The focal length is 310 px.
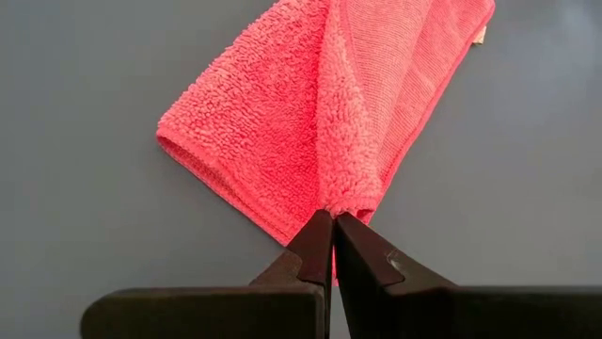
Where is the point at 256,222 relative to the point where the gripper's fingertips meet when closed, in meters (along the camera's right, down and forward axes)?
(-0.034, 0.006, 0.044)

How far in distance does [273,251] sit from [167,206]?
5.8 cm

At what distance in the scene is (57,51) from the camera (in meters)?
0.14

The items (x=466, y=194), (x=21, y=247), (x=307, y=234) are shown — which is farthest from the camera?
(x=466, y=194)

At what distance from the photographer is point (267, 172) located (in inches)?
5.95

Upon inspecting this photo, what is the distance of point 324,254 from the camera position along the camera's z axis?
0.07 meters

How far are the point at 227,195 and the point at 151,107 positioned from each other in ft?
0.19

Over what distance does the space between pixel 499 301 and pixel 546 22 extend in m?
0.43

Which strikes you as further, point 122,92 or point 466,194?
point 466,194

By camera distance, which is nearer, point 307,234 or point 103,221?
point 307,234

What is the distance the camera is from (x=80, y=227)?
129mm

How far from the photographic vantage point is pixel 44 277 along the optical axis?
0.397 feet

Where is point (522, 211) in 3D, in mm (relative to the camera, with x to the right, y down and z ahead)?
(189, 33, 260)

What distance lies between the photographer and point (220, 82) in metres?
0.14

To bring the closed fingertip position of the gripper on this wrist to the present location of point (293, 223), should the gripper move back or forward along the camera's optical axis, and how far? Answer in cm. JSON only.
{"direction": "forward", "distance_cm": 4.4}

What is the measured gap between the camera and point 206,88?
0.14 metres

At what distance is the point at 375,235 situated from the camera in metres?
0.08

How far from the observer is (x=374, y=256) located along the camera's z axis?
7.1 cm

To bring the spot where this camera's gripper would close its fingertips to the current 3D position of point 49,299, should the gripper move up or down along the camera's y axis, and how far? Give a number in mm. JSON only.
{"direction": "down", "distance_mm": 31}

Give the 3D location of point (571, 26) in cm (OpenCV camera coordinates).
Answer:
(31.3, -17.2, 35.3)

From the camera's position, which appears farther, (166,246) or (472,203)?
(472,203)

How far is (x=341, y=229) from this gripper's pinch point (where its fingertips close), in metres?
0.02

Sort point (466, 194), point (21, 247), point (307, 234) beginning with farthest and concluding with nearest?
point (466, 194) > point (21, 247) > point (307, 234)

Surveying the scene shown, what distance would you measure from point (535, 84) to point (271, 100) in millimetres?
295

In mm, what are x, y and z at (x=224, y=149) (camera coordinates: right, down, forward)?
(-37, -11, 144)

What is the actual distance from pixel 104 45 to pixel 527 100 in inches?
13.58

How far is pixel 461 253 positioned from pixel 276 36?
197mm
